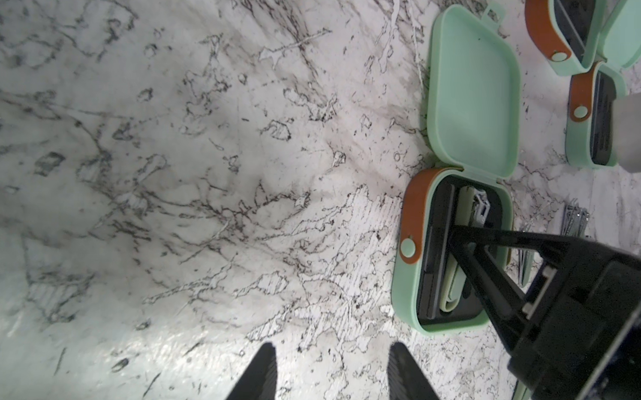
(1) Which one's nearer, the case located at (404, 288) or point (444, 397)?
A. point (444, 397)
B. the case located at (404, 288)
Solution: B
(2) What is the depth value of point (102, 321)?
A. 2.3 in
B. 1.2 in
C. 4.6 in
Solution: C
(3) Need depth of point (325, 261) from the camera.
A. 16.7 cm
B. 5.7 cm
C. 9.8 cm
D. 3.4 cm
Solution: A
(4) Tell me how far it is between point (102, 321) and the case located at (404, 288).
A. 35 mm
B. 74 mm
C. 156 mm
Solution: C
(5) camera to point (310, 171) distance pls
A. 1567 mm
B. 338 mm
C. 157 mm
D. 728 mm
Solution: C
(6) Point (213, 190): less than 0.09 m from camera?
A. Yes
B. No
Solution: B
